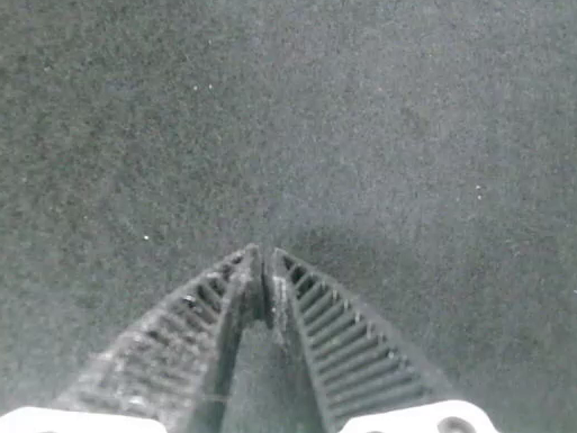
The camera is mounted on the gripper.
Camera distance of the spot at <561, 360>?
0.14 metres

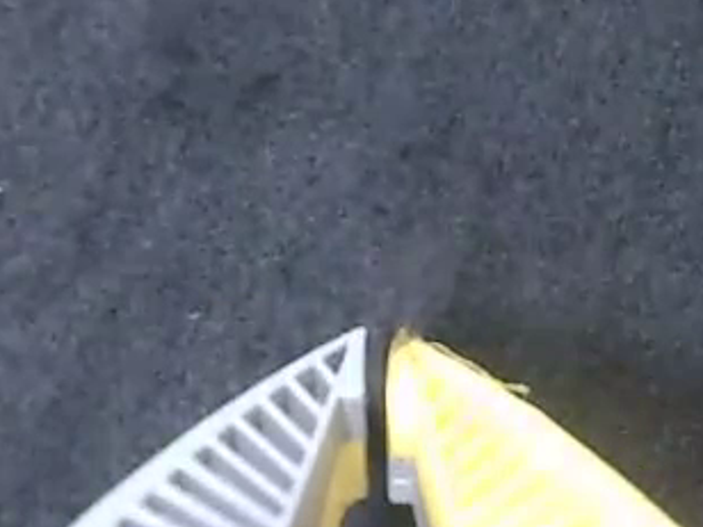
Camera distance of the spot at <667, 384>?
0.14 metres

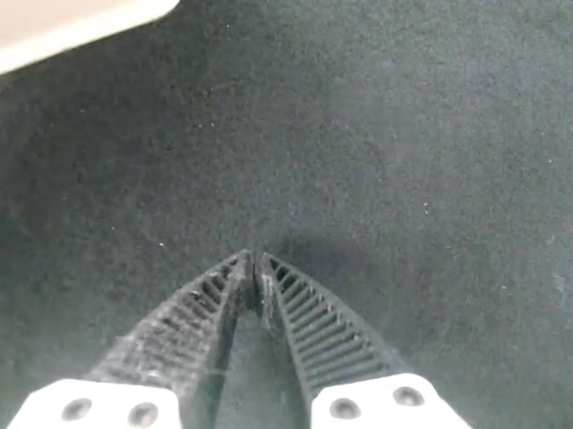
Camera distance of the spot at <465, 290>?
0.14 metres

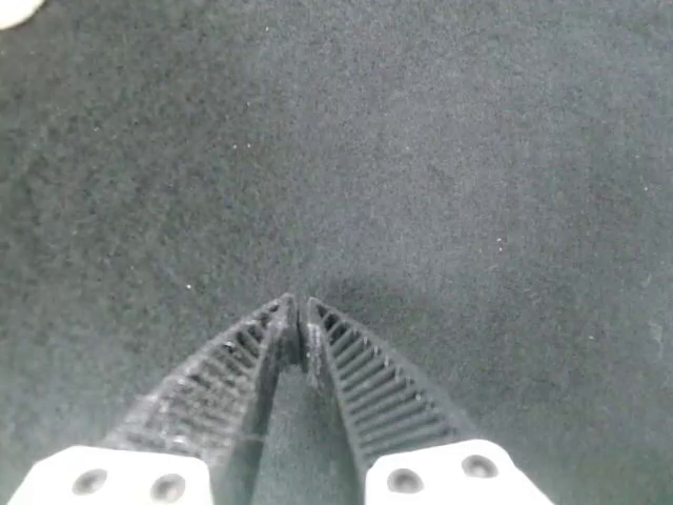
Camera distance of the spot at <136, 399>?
0.13 metres

